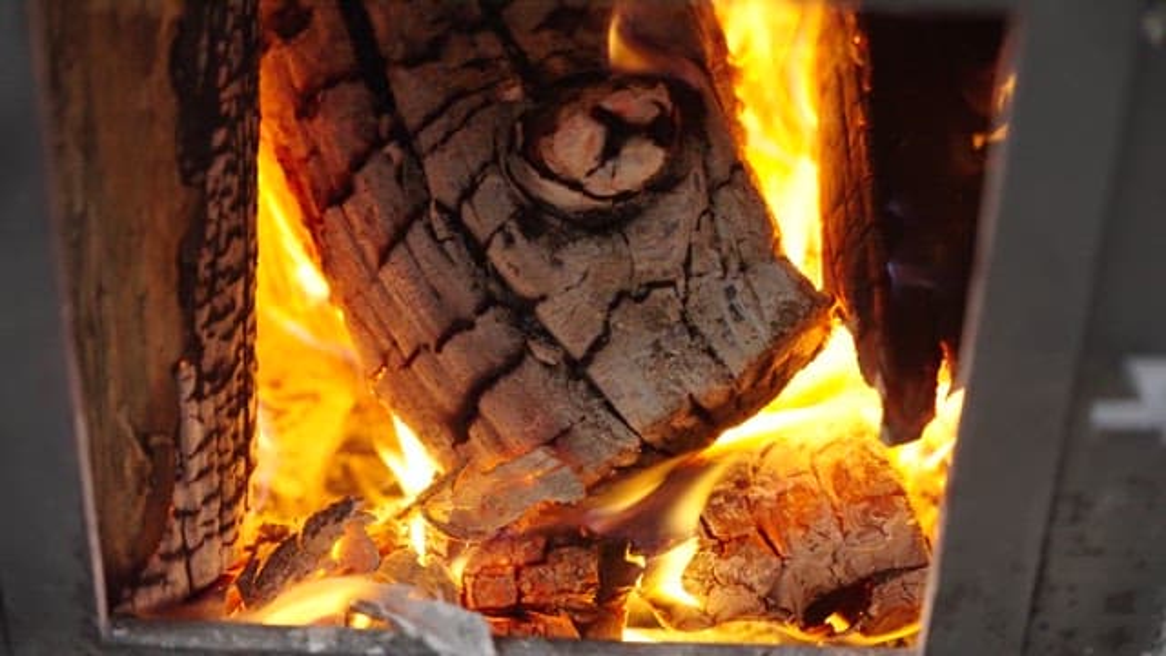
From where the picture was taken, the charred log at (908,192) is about 101 centimetres away.
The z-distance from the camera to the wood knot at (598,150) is 99 centimetres.
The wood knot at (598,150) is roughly 7 centimetres across.
